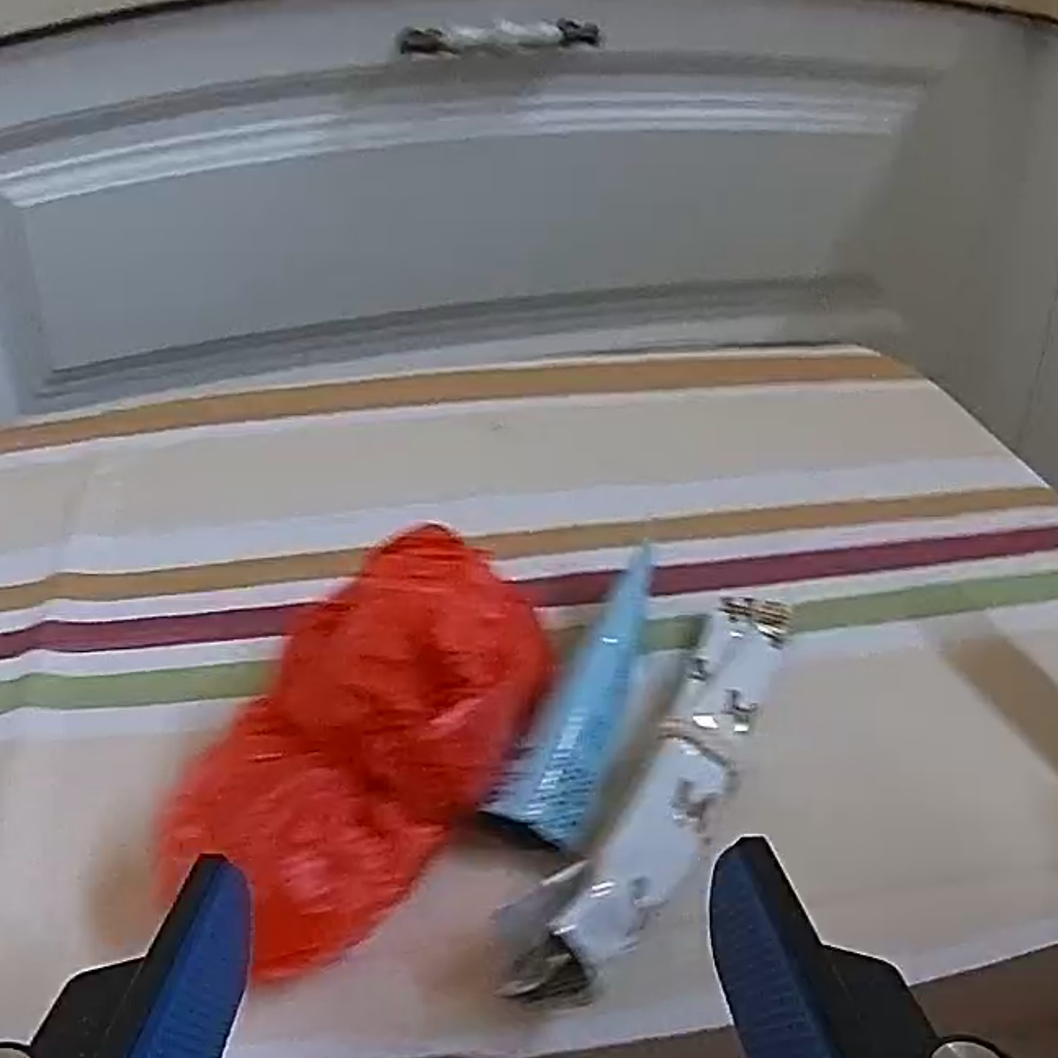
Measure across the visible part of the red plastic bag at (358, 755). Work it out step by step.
True size ≈ 4.0 cm
Edge pixels: (273, 686), (450, 829)
Size in pixels = √((450 − 273)² + (829 − 686)²) = 228 px
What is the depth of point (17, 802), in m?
0.193
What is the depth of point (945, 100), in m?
0.587
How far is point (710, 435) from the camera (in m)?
0.298
